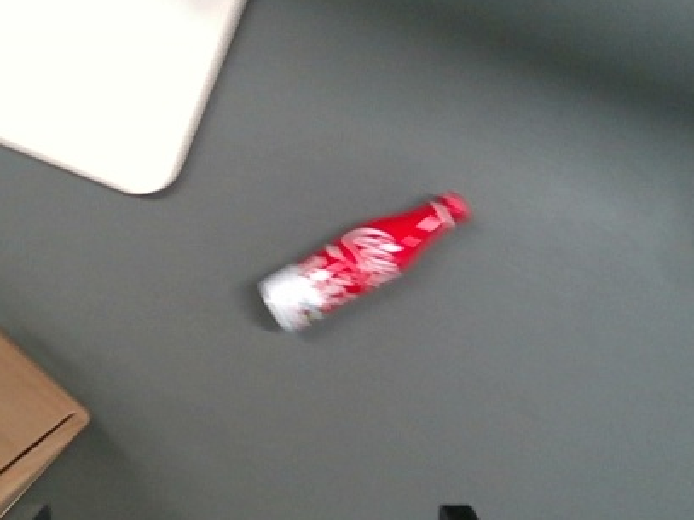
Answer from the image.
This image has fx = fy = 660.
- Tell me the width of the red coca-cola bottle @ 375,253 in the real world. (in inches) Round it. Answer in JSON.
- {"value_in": 2}
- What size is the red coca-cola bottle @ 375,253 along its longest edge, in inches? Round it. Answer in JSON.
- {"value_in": 8}
